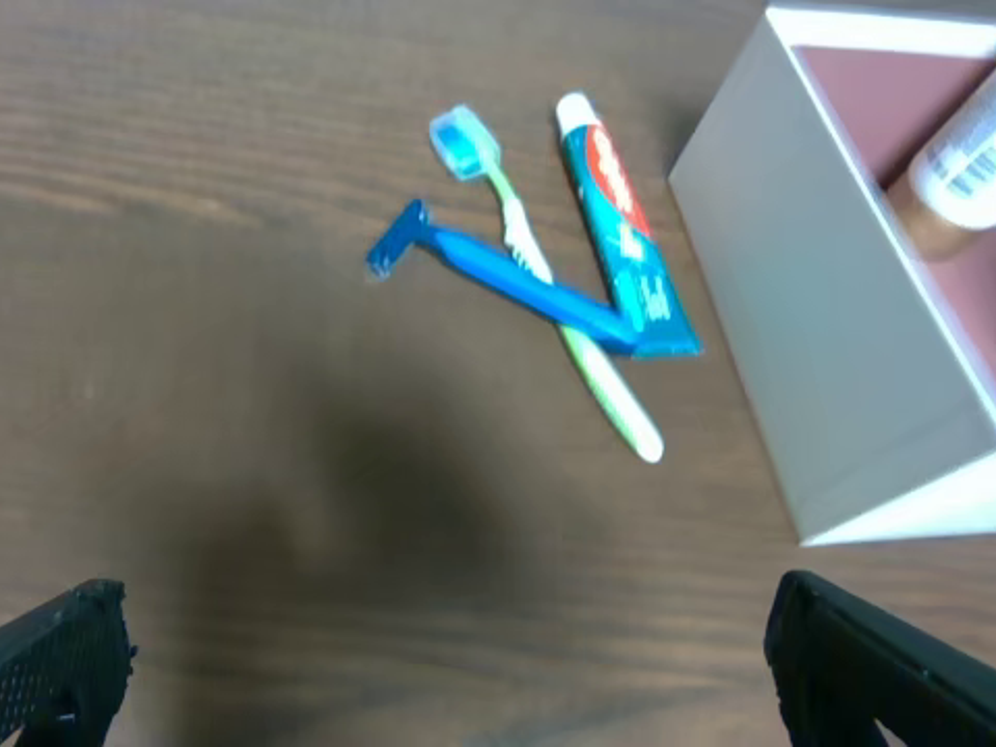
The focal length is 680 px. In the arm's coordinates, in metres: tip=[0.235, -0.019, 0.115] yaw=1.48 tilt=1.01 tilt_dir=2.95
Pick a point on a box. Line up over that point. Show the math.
Box: at (878, 335)
Where the gripper would land: (363, 704)
Gap right in the picture ≈ 0.148 m
Gap up in the picture ≈ 0.098 m
Picture right, in the arm's axes = (cos(yaw), sin(yaw)) = (cos(1.48), sin(1.48)) = (0.091, 0.996)
Picture up, in the arm's axes = (-sin(yaw), cos(yaw)) = (-0.996, 0.091)
Move = gap right × picture right + gap up × picture up = 0.148 × (0.091, 0.996) + 0.098 × (-0.996, 0.091) = (-0.084, 0.156) m
New position = tip + move = (0.235, -0.019) + (-0.084, 0.156) = (0.151, 0.137) m
Length of the move = √((-0.084)² + 0.156²) = 0.177 m
Lined up to begin with (within 0.02 m)? 0.177 ≥ 0.02, so no
